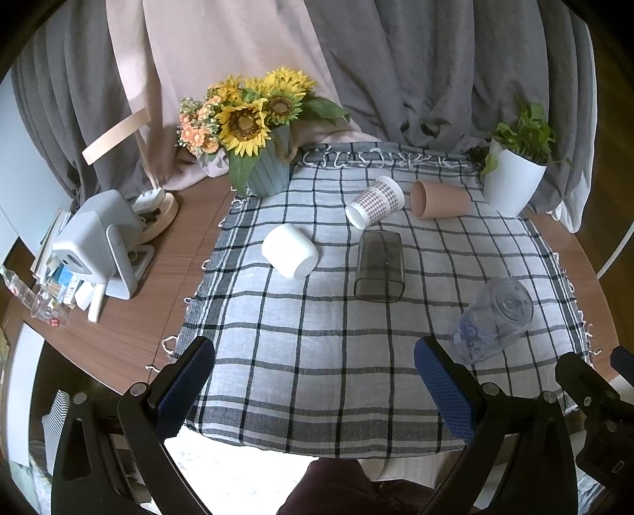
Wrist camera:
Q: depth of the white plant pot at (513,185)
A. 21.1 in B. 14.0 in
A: B.
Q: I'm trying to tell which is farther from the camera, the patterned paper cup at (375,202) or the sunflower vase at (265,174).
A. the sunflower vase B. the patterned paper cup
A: A.
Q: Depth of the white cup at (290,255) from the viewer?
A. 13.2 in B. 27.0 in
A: A.
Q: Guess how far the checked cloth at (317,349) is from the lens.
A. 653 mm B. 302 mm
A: B.
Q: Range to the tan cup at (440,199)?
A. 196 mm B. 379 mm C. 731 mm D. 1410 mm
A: B.
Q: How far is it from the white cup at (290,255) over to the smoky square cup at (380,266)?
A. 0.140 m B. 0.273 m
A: A.
